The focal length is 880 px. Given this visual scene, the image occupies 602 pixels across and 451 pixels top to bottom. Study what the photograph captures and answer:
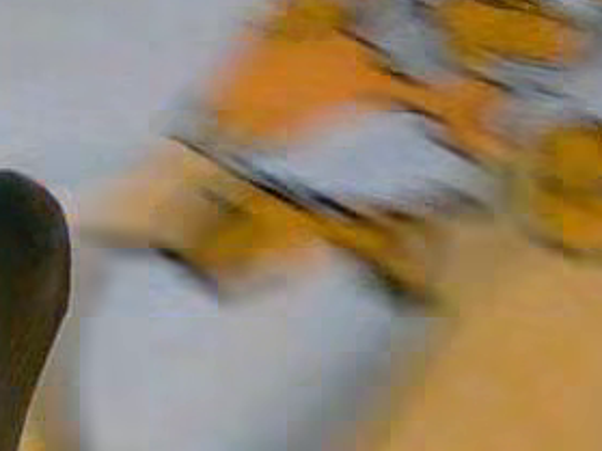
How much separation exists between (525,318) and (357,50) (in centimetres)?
20.9

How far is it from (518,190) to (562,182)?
0.02 m

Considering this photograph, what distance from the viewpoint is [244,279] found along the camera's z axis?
318mm

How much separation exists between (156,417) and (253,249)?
8.0 centimetres

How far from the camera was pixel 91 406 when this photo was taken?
0.902 feet

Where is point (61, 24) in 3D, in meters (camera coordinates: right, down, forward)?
(-0.140, -0.116, 0.498)

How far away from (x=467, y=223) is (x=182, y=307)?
0.12 metres

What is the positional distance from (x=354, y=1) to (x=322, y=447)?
1.095ft

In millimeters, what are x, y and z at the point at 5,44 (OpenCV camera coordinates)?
(-164, -100, 475)

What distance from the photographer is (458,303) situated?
31.9 centimetres

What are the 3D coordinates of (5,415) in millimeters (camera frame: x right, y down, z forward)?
(-28, 18, 85)

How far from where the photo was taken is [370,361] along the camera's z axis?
0.29 m

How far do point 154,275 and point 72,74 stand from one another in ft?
0.59

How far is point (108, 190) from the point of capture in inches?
14.44

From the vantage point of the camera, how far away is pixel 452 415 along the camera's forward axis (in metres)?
0.28

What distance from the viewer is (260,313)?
30.7 cm

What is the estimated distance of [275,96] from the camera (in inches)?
17.02

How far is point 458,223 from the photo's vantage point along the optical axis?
35.1 cm
